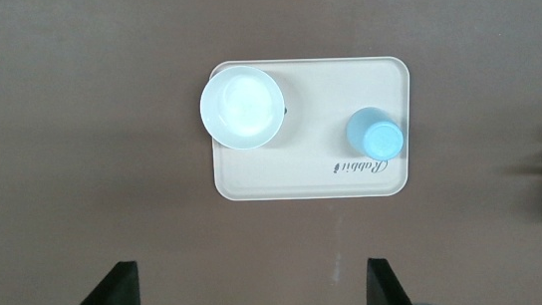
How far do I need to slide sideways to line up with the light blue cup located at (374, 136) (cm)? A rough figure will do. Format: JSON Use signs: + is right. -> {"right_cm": 14}
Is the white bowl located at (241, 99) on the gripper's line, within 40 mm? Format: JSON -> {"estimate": false}
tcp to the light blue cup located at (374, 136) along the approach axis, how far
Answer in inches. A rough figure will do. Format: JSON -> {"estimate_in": 14}
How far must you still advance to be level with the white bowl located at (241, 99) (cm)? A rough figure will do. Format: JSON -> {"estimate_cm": 43}
